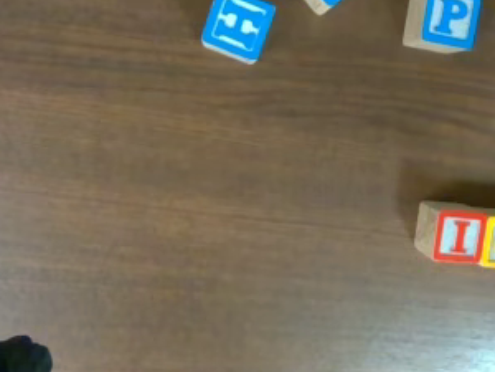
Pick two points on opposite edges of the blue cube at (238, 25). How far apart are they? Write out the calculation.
Physical size ~ 2.9 cm
Opposite edges: (210, 15), (266, 36)
Size in pixels = sqrt((266 - 210)**2 + (36 - 15)**2) = 60 px
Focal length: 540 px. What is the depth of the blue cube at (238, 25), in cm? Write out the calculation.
Depth = focal length * physical size / size in pixels = 540 * 2.9 / 60 = 26.1 cm
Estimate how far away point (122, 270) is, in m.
0.307
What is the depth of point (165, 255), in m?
0.311
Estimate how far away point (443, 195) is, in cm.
33.4
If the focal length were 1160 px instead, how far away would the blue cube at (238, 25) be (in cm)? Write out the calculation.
Depth = focal length * physical size / size in pixels = 1160 * 2.9 / 60 = 56.1 cm
